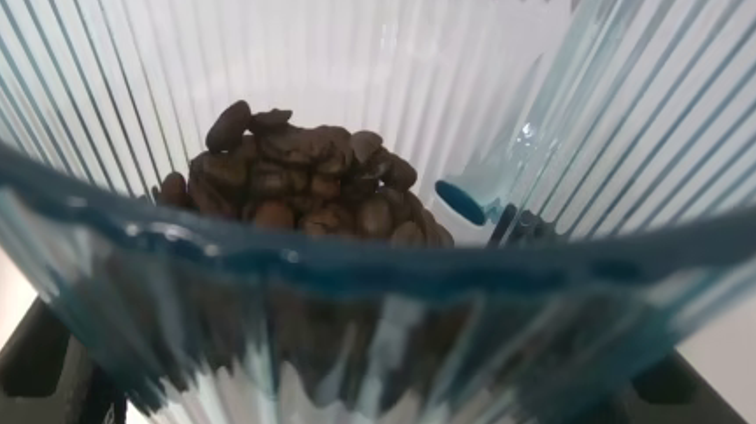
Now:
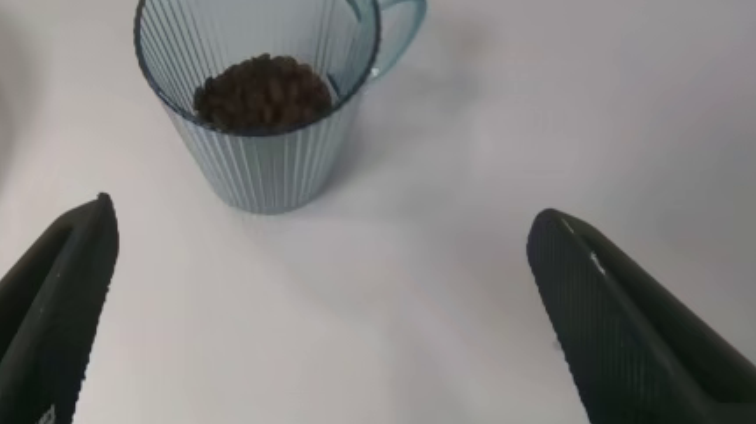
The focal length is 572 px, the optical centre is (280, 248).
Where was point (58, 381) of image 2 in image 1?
on the gripper
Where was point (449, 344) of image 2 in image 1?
out of view
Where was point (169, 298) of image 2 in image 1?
out of view
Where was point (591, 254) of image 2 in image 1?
on the gripper
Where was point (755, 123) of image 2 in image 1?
out of view
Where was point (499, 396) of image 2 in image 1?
out of view
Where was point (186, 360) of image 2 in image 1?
out of view
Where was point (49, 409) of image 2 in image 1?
on the gripper
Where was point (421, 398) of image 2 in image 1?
out of view
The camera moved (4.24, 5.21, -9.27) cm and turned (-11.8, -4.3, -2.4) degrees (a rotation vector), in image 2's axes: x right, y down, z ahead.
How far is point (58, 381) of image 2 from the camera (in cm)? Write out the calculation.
Match in image 1: it moves with the camera, so can't triangulate
Depth by eye ≈ 9.2 cm
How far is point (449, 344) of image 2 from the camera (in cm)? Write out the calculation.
Match in image 1: out of view, so can't triangulate
Depth by eye ≈ 27.8 cm
